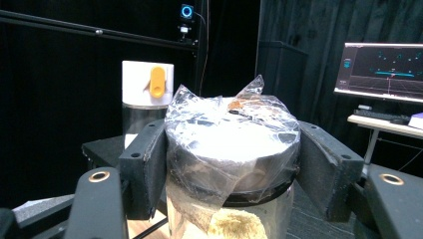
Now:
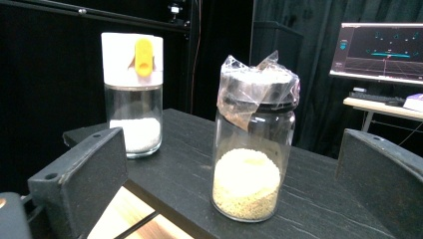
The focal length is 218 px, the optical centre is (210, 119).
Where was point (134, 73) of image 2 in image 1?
[148, 94]
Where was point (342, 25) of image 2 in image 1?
[346, 45]
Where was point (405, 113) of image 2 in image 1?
[412, 131]
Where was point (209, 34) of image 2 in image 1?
[216, 52]
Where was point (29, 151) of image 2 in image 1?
[41, 161]
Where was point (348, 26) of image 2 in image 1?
[351, 46]
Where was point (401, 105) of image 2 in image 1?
[406, 123]
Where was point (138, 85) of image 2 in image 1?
[151, 104]
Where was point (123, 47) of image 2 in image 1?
[140, 73]
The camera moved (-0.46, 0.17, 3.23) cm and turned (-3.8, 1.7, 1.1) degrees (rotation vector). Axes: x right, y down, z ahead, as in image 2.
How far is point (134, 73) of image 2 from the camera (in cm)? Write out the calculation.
Match in image 1: (148, 94)
Lens distortion: small
With the camera's turn undone = (148, 94) rotated by (3.8, -1.7, -1.1) degrees = (140, 80)
Disparity in y = 80 - 73 = 7 px, too small to triangulate
Depth by eye ≈ 20.3 cm
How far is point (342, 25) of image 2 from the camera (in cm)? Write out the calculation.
Match in image 1: (346, 45)
Lens distortion: small
With the camera's turn undone = (346, 45) rotated by (3.8, -1.7, -1.1) degrees = (339, 27)
Disparity in x = 339 - 342 = -3 px, too small to triangulate
Depth by eye ≈ 145.4 cm
